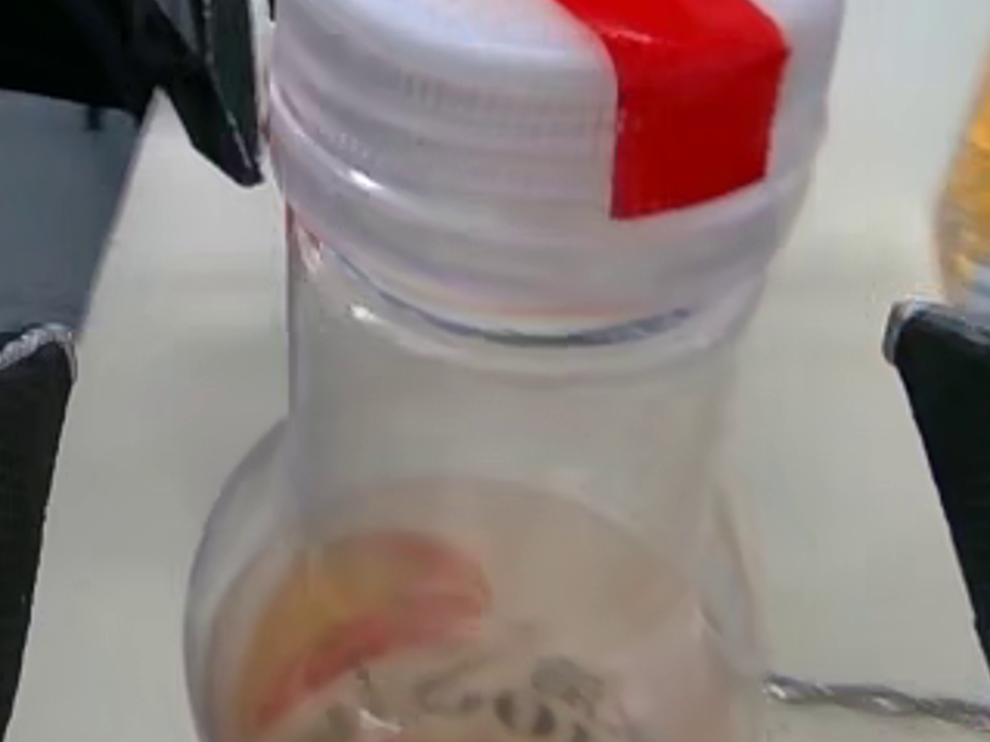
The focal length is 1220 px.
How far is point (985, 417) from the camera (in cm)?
9.0
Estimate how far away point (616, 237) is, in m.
0.073
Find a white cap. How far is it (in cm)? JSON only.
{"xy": [448, 125], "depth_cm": 7.0}
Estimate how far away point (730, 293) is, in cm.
8.4
